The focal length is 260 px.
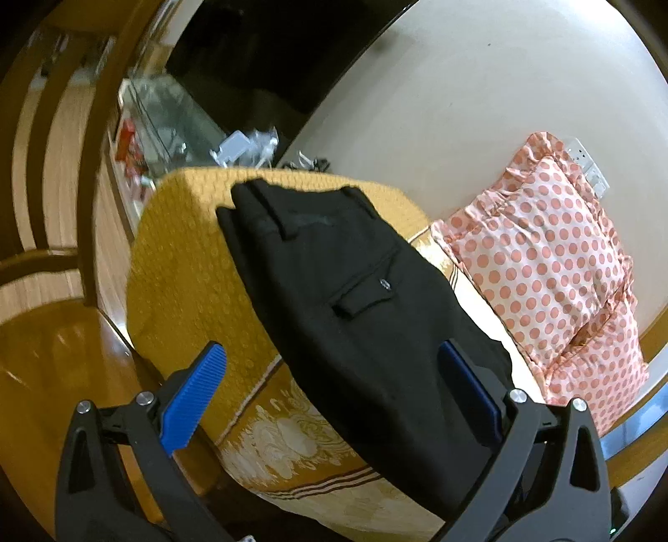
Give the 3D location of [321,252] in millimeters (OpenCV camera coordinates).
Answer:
(-7, -13, 163)

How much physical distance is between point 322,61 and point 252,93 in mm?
259

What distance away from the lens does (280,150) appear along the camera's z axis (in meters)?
0.64

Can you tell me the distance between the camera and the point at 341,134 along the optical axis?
2.378 feet

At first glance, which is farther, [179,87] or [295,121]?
[179,87]

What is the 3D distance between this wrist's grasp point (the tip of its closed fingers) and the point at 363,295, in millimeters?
42

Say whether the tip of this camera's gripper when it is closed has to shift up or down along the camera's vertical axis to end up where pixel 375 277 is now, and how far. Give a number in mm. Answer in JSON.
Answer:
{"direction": "up", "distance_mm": 32}

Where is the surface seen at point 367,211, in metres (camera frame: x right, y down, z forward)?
(0.037, -0.068, 0.271)

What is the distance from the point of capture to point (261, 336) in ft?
0.52

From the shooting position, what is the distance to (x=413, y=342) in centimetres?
16.8

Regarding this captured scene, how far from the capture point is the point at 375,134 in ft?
2.21

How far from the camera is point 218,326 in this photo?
18.1cm

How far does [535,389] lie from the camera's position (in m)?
0.39

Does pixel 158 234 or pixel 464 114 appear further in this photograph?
pixel 464 114

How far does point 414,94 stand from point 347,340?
2.437ft

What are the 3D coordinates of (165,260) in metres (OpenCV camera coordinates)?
(-0.154, -0.012, 0.200)

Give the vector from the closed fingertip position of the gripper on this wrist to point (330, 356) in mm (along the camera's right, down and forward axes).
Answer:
(-1, 4, -14)

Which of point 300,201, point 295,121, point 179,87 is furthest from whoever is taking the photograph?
point 179,87

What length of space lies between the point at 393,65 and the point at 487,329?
75.8cm

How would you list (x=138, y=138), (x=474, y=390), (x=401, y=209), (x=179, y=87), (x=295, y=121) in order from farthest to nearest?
1. (x=179, y=87)
2. (x=138, y=138)
3. (x=295, y=121)
4. (x=401, y=209)
5. (x=474, y=390)

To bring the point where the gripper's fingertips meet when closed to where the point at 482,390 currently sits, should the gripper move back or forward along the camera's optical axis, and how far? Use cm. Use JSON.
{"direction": "back", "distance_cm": 6.1}

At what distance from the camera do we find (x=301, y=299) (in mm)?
129

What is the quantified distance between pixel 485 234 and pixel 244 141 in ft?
2.02

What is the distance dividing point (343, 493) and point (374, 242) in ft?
0.72

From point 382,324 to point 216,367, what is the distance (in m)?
0.10

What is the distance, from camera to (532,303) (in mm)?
446

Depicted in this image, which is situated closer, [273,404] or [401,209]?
[273,404]
